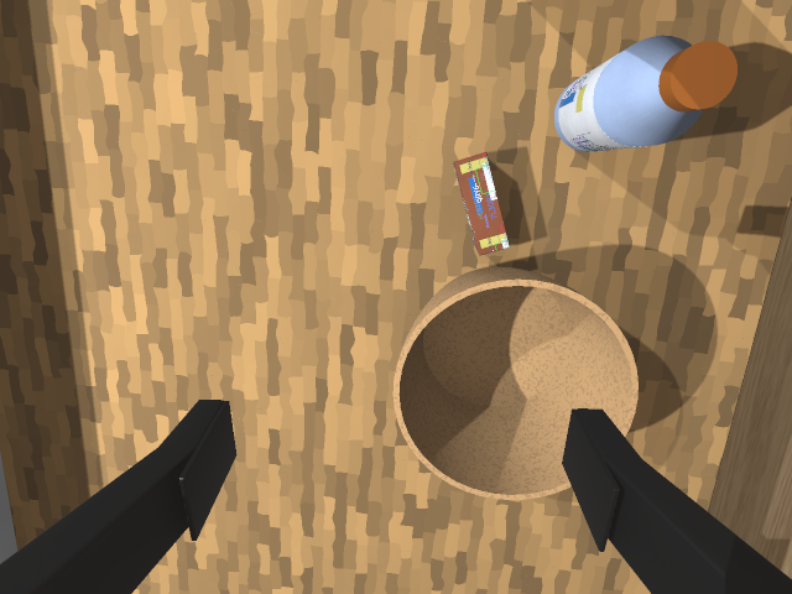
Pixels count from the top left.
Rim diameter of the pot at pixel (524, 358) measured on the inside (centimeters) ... 16
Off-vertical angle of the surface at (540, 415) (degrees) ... 10
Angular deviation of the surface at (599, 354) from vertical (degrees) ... 7
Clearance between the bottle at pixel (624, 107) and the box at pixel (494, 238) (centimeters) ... 6
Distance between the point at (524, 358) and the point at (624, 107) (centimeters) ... 24
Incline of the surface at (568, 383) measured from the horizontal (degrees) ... 80
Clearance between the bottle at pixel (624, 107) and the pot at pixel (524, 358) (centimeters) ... 9
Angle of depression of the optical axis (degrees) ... 74
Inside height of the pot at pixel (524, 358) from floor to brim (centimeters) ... 11
